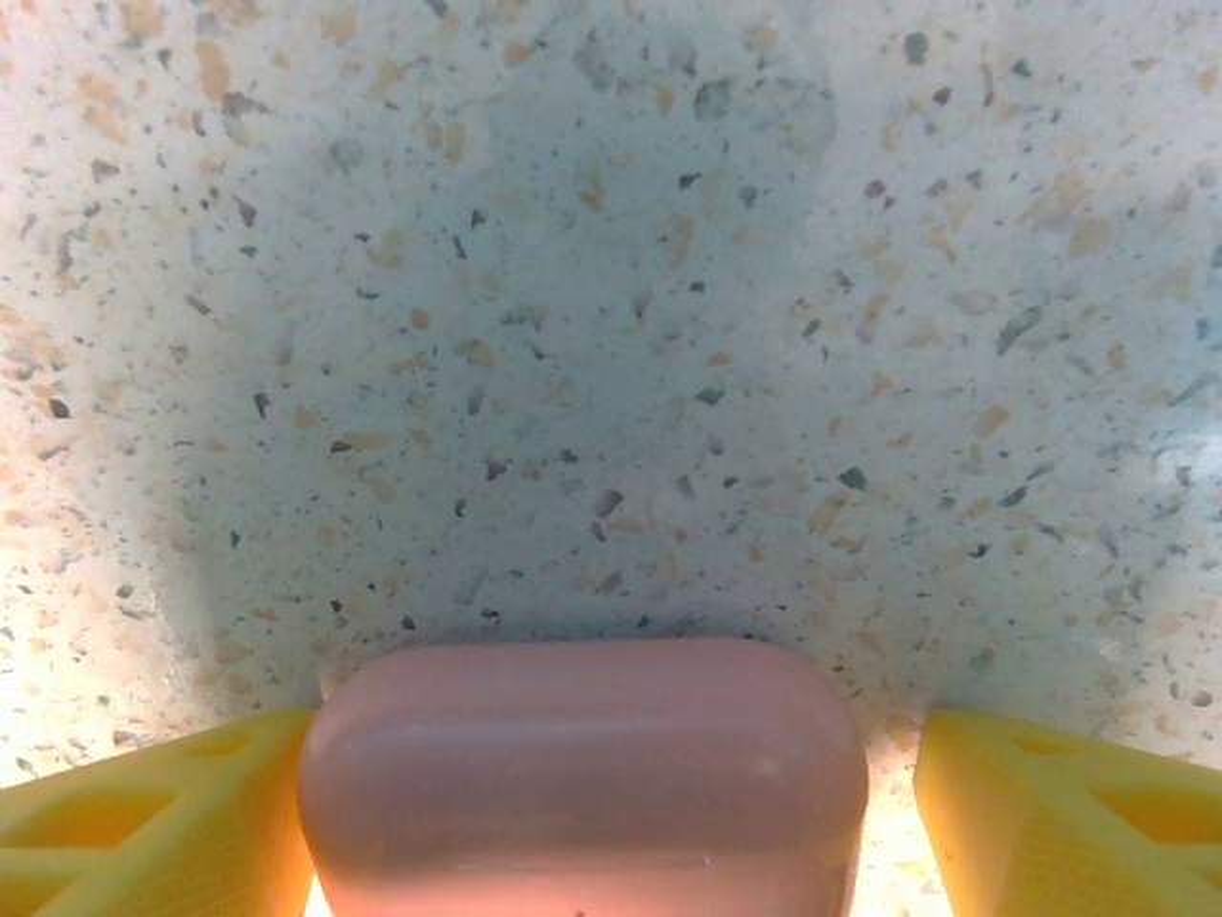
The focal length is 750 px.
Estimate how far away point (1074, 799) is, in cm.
6.6
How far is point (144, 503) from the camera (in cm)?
8.2
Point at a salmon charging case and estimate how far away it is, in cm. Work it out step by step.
Location: (617, 778)
Opposite edges: (300, 777), (865, 777)
Size in the image = 865 - 300 = 565 px
Real size ≈ 5.6 cm
Depth = focal length × real size / size in the image = 750 × 5.6 / 565 = 7.4 cm
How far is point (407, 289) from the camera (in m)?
0.073
